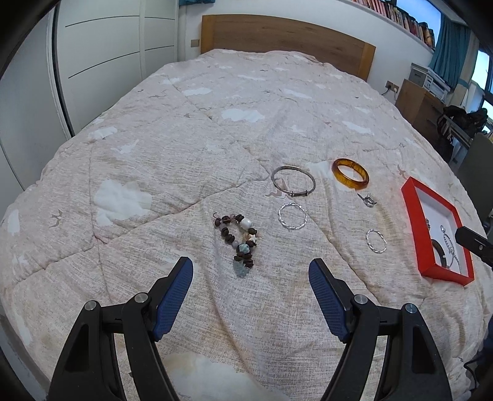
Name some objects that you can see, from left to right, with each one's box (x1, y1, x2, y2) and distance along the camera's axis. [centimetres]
beaded bracelet: [213, 213, 258, 269], 20.3 cm
amber bangle: [332, 158, 369, 190], 29.1 cm
silver ring: [357, 193, 377, 208], 27.2 cm

